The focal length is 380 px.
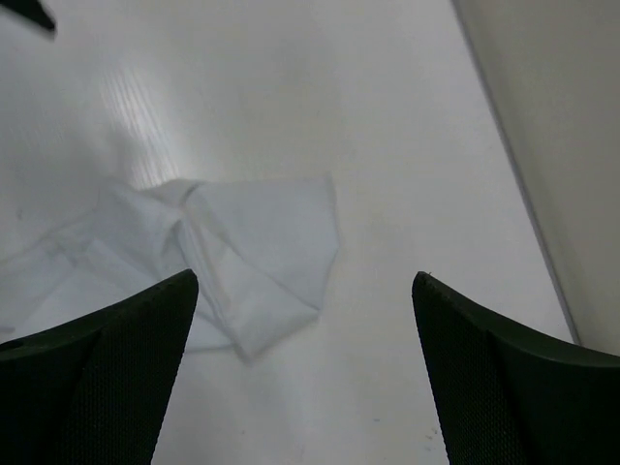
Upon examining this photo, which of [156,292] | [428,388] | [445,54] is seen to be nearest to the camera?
[156,292]

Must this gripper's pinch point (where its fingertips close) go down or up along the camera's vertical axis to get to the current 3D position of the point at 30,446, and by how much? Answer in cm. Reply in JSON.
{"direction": "down", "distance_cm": 1.9}

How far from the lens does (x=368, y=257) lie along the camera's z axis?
1.561 ft

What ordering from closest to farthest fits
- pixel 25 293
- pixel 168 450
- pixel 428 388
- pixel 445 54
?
pixel 25 293, pixel 168 450, pixel 428 388, pixel 445 54

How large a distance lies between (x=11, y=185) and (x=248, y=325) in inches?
10.35

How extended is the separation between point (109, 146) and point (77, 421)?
369 millimetres

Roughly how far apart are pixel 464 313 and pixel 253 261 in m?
0.343

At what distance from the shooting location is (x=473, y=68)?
0.576 meters

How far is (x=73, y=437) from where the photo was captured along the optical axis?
7.5 cm

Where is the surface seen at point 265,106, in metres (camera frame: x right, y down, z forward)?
(-0.062, -0.146, 0.448)

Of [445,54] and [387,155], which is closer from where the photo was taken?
[387,155]

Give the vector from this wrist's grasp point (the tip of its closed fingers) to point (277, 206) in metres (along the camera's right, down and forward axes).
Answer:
(-0.042, -0.045, 0.291)

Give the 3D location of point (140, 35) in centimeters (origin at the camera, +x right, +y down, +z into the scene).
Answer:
(-19.1, -20.9, 40.5)

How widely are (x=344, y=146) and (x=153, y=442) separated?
414 mm

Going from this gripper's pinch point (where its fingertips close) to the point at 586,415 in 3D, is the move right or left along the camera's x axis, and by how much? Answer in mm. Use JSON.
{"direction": "right", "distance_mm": 45}

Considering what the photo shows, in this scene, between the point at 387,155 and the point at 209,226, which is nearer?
the point at 209,226

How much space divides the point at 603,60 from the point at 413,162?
251 mm

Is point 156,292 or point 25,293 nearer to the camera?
point 156,292

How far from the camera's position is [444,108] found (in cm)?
54.6

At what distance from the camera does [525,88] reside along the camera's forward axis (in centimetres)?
55.4

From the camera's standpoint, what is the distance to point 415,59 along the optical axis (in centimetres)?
53.7

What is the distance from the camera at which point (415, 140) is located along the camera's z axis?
521 mm

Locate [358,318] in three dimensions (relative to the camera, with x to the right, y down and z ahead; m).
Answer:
(0.049, 0.107, 0.462)

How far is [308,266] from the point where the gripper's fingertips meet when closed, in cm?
29.7

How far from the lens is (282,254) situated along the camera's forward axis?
436 mm

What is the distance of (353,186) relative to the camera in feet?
1.570

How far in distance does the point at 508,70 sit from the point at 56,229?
0.621 meters
